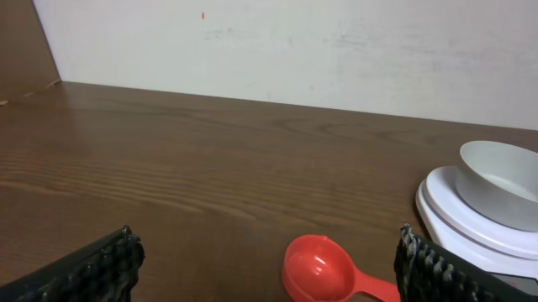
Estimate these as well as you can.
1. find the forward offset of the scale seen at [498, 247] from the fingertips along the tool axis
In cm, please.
approx. 12.5 cm
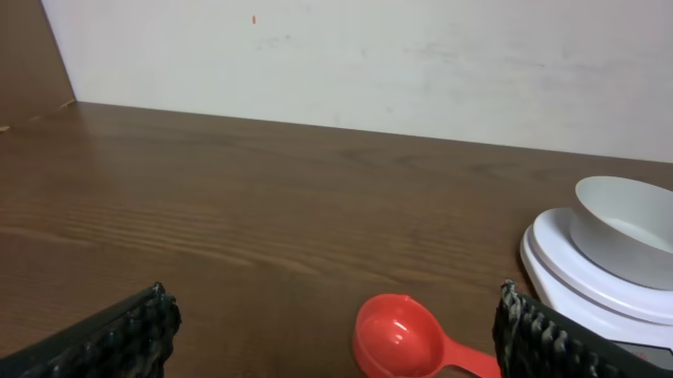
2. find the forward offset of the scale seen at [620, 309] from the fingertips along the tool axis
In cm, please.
approx. 12.5 cm
